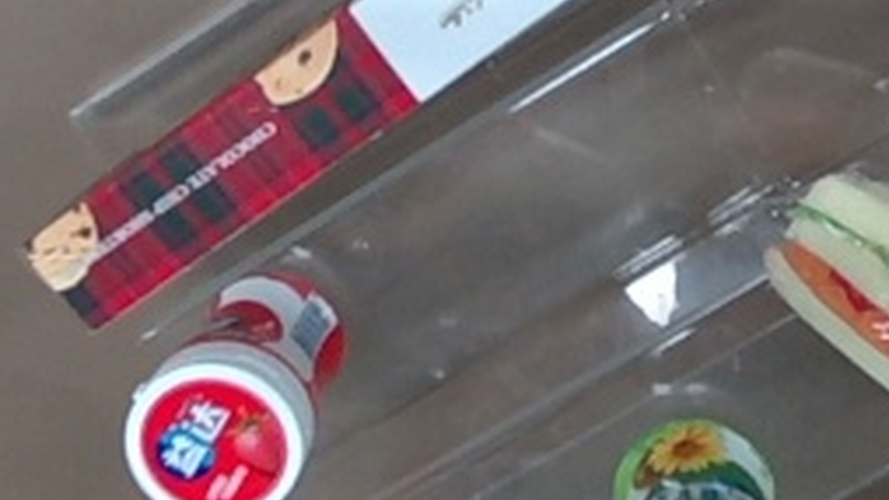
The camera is 54.7cm above the table.
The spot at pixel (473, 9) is 11.1cm above the table.
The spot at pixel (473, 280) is 0.0cm above the table.
